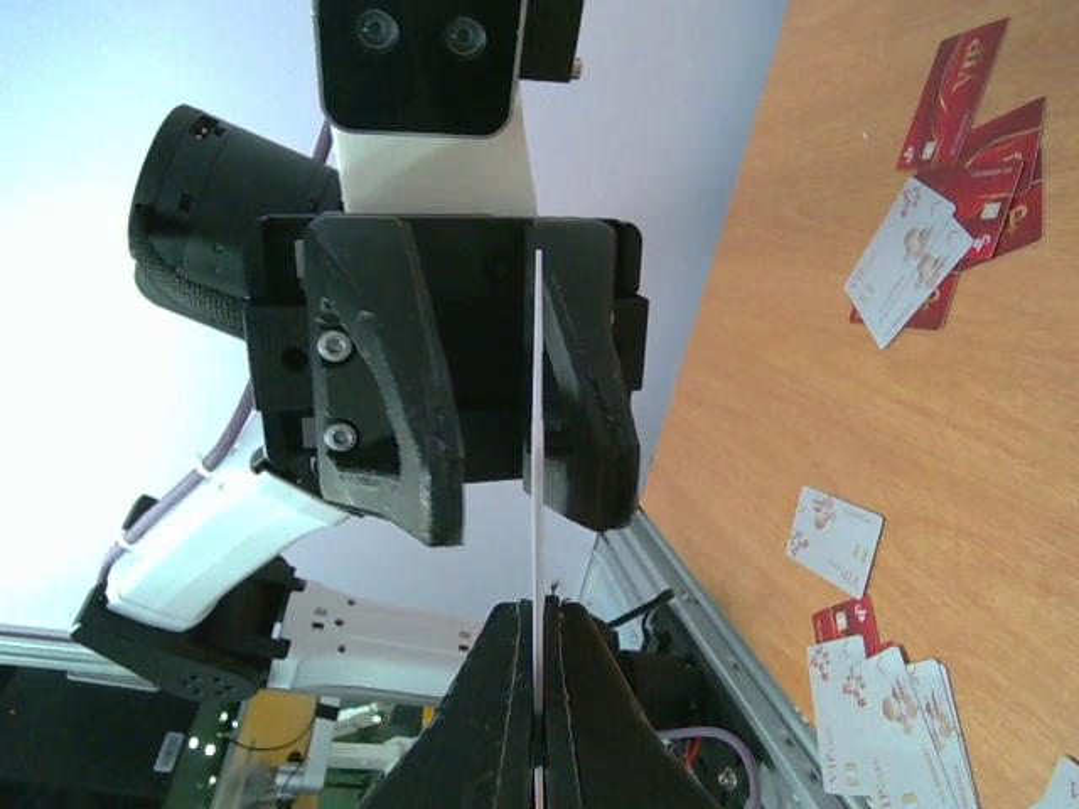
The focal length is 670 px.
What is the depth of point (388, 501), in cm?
12.2
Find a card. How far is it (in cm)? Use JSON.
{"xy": [833, 540], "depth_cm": 44.0}
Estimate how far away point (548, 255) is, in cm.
14.1
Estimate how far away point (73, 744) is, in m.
0.819
